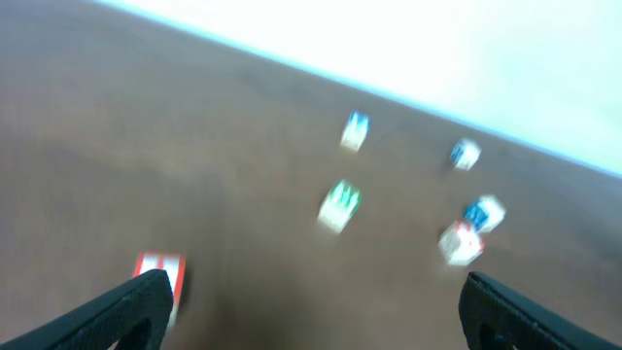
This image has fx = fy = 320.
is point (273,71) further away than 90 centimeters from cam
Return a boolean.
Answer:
false
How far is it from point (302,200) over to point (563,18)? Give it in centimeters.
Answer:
about 60.7 centimeters
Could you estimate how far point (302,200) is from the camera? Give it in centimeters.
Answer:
about 34.4 centimeters
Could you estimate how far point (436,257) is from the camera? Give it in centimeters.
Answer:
about 35.7 centimeters
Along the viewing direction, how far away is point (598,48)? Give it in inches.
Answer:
about 23.9 inches
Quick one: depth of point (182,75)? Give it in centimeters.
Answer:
about 43.3 centimeters
